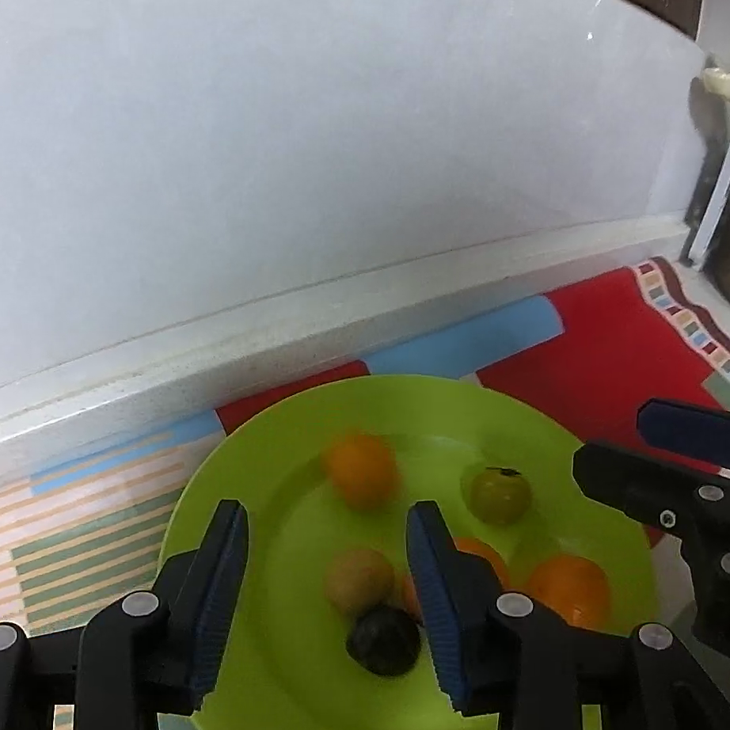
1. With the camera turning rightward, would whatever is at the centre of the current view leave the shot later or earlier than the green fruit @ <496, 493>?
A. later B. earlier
B.
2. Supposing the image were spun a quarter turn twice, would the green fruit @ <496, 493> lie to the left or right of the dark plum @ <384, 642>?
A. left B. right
A.
